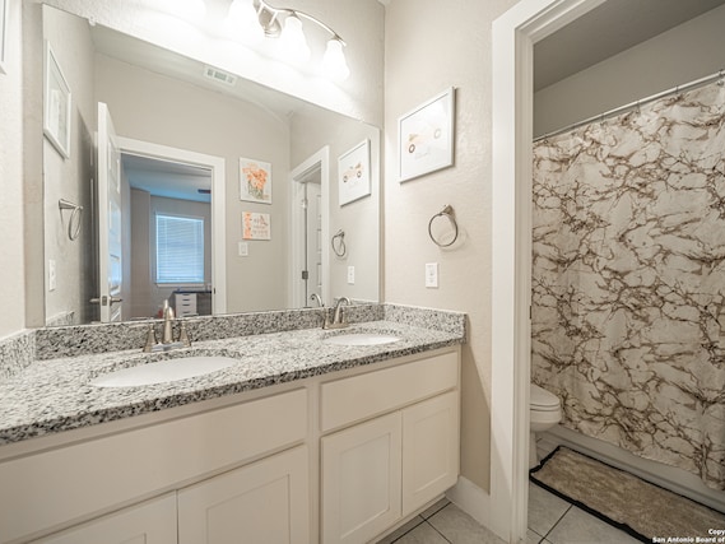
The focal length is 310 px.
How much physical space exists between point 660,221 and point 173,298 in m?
2.36

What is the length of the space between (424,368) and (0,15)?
1.67 meters

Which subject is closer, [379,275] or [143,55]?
[143,55]

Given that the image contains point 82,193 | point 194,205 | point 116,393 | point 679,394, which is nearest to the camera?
point 116,393

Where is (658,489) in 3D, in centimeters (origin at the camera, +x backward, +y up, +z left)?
(-159, -109, -148)

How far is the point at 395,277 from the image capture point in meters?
1.77

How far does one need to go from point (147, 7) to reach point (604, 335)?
267 cm

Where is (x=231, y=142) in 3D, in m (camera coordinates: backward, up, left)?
(-1.38, 0.59, 0.59)

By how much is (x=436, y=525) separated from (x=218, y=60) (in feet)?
7.22

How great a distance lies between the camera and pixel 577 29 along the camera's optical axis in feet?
6.12

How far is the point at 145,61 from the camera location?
3.78ft

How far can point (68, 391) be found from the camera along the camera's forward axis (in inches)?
27.8

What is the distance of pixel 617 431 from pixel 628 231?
1113 millimetres

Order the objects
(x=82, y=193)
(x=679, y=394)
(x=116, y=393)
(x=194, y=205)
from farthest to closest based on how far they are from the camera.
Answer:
(x=679, y=394), (x=194, y=205), (x=82, y=193), (x=116, y=393)

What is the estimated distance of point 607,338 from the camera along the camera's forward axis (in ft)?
5.97

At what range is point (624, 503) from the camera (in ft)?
4.91

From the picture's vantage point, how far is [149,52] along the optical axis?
115cm

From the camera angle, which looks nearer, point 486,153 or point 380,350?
point 380,350

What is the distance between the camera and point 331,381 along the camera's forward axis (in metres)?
1.00

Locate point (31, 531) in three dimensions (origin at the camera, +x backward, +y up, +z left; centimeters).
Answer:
(-57, -49, 63)

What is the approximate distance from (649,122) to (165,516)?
8.44ft

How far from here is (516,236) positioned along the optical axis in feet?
4.01

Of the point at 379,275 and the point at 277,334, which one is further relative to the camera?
the point at 379,275
